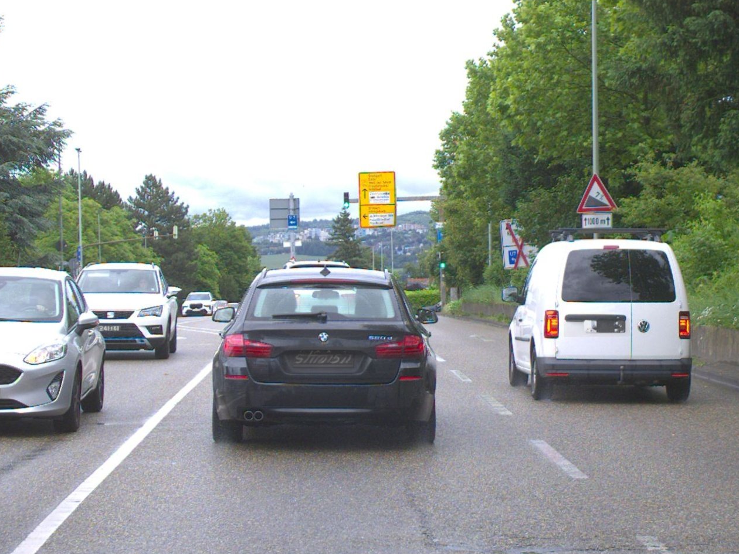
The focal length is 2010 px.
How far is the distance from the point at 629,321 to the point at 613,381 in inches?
38.1

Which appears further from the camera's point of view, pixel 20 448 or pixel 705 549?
pixel 20 448

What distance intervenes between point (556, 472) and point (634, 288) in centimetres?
728

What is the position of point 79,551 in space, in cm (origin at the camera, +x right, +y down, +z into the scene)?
(-146, 138, 1012)

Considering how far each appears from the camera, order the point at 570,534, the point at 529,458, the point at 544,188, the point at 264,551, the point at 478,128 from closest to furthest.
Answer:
the point at 264,551 < the point at 570,534 < the point at 529,458 < the point at 544,188 < the point at 478,128

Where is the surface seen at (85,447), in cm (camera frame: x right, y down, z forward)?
(-220, 132, 1562)

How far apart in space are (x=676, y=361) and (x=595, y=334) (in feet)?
2.91

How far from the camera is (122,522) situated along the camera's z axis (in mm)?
11195

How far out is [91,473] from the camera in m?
13.6

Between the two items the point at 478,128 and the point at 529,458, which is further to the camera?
the point at 478,128

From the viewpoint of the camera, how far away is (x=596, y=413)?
64.0ft

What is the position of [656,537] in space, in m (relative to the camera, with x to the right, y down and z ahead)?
(1.55, 1.40, 10.88)

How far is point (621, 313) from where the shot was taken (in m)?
21.2

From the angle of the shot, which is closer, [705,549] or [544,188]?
[705,549]

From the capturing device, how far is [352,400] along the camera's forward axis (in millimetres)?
15087

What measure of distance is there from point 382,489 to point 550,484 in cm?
118

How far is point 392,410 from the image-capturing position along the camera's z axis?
50.0 ft

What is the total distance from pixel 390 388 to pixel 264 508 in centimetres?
360

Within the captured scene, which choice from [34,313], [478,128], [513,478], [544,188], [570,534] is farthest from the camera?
[478,128]

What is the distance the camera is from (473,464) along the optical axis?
14566 mm

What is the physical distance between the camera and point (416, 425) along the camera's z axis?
1633cm

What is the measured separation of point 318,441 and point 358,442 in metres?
0.34

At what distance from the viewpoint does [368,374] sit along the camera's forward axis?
15313 mm
